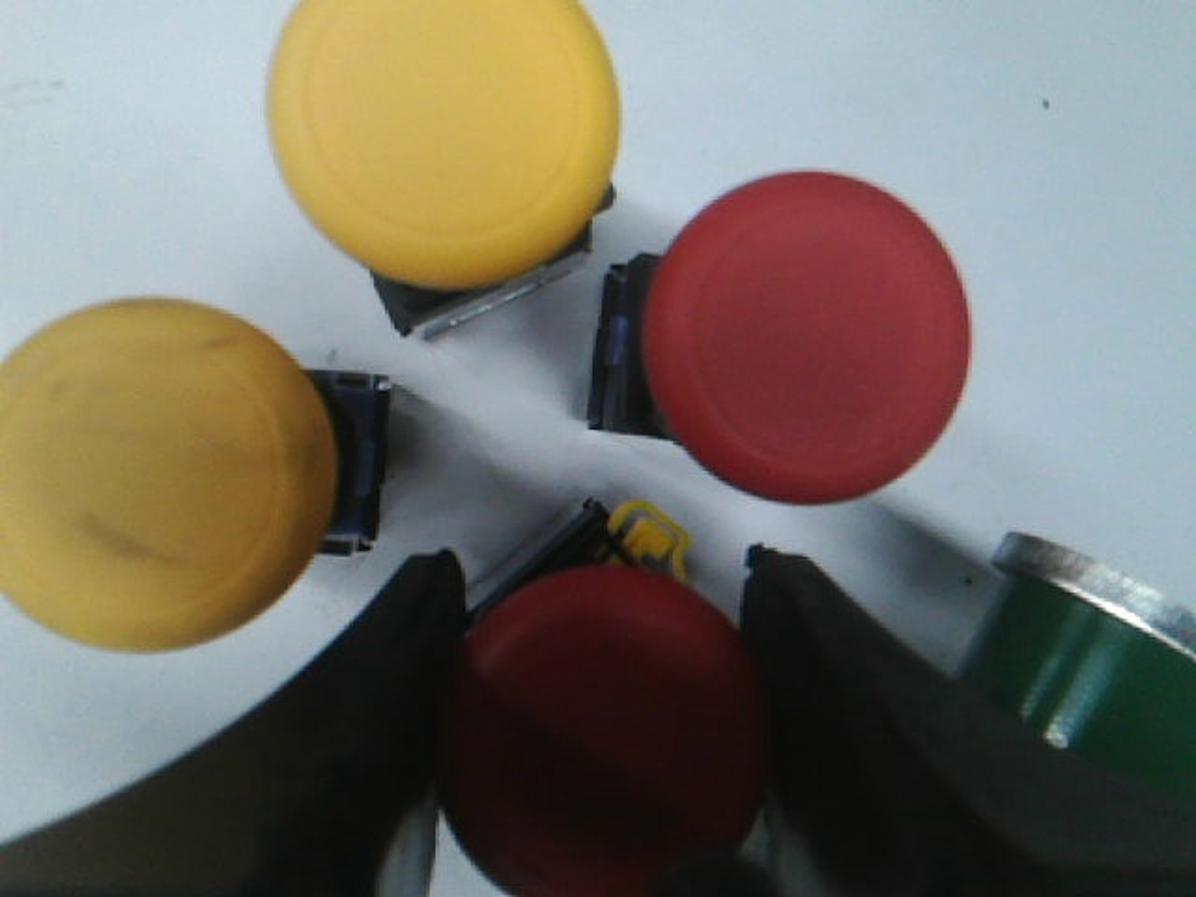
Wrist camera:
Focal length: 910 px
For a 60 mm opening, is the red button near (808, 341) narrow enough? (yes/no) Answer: yes
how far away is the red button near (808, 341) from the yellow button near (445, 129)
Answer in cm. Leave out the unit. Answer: 4.6
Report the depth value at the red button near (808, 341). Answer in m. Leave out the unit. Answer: 0.103
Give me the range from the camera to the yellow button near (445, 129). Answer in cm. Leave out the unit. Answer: 9.8
